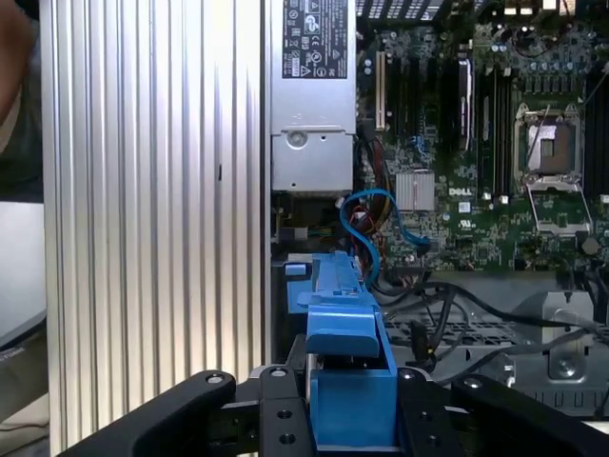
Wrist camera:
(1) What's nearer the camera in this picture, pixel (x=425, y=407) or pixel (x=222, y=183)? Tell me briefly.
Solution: It looks like pixel (x=425, y=407) is nearer.
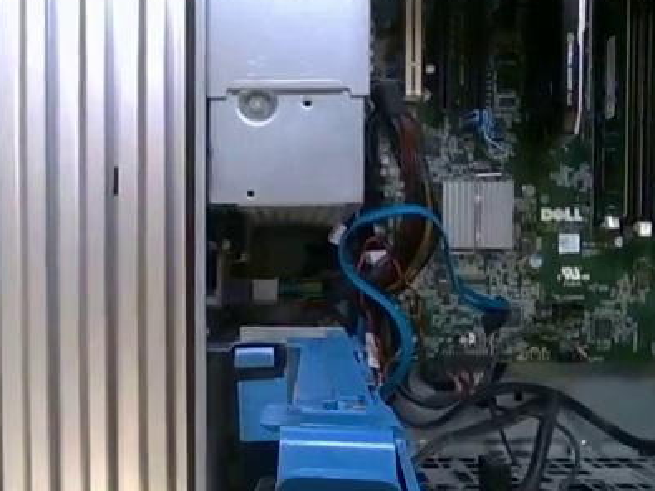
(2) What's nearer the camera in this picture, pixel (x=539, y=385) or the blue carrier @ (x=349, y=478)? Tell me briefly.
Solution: It looks like the blue carrier @ (x=349, y=478) is nearer.
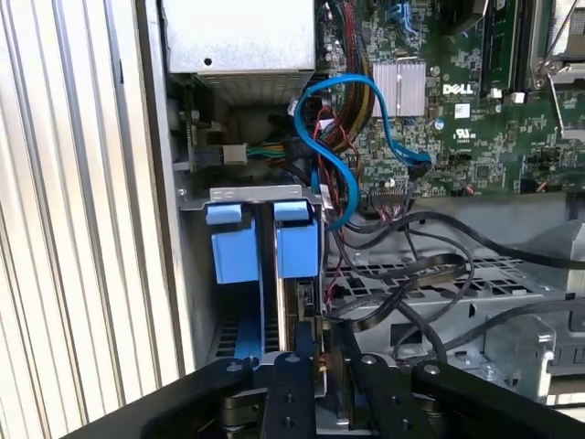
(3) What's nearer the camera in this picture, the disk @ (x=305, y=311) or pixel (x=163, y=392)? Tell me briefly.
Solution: It looks like pixel (x=163, y=392) is nearer.
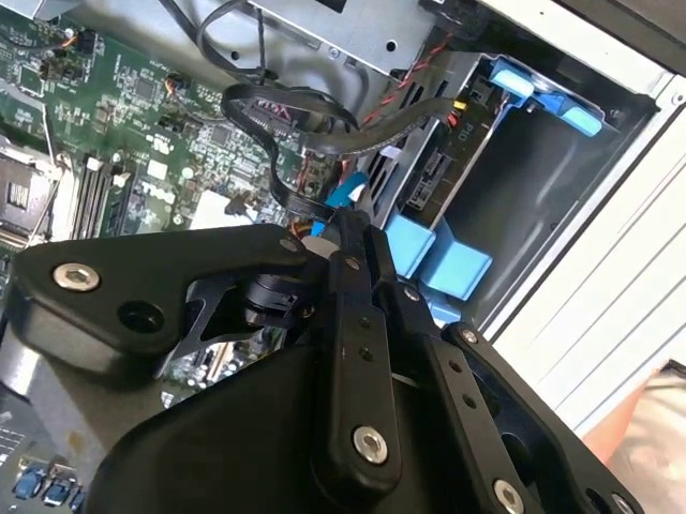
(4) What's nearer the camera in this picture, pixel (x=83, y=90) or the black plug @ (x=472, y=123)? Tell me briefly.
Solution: It looks like the black plug @ (x=472, y=123) is nearer.
